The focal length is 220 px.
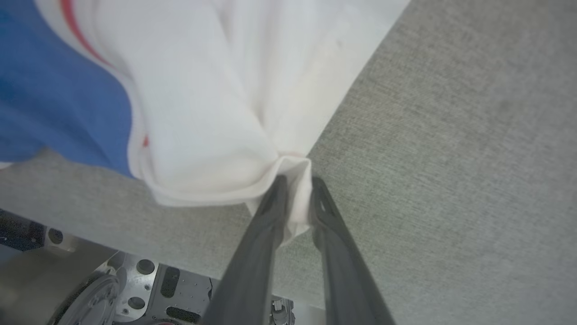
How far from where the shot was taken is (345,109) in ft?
0.30

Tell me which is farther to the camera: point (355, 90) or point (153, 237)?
point (153, 237)

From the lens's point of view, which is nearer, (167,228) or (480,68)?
(480,68)

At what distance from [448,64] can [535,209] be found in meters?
0.08

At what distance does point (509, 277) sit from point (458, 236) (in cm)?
4.4

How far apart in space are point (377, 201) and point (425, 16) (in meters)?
0.08

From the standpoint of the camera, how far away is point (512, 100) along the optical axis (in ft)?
0.30

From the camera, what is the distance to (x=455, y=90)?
0.294 ft

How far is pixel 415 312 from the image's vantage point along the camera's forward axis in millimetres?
116

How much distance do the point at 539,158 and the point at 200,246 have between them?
16.4cm

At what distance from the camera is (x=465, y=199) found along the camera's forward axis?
0.333 feet

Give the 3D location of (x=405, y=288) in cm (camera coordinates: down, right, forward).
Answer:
(6.5, 6.0, 11.2)

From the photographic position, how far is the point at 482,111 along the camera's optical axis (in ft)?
0.30

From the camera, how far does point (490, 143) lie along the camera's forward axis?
95 mm

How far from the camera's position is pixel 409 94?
9.0 centimetres

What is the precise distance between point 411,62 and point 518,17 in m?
0.05

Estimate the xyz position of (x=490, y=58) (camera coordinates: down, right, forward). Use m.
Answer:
(-0.041, 0.080, 0.086)

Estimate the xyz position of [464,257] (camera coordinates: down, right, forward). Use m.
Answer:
(0.049, 0.088, 0.109)

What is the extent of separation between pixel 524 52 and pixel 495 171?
0.05 meters

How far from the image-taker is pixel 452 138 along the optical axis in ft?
0.31

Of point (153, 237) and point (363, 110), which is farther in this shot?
point (153, 237)
